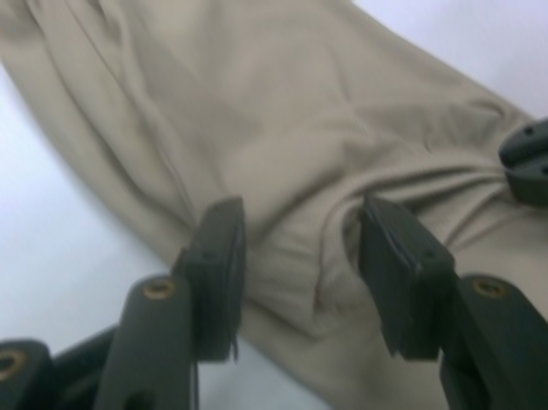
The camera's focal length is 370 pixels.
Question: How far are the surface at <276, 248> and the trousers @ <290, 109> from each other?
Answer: 8.4 cm

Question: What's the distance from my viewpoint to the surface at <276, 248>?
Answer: 11.2 cm

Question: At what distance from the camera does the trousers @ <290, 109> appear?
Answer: 17.3 cm

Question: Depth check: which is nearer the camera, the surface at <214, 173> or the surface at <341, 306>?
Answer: the surface at <341, 306>

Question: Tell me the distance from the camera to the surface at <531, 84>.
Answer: 20.4 cm

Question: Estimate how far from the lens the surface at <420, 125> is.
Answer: 16.9 cm

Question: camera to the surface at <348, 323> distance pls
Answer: 9.9 cm

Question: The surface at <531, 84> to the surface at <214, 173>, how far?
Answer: 18.4 cm

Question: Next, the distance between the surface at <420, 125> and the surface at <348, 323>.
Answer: 10.8 cm

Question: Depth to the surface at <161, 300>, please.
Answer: 6.4 cm

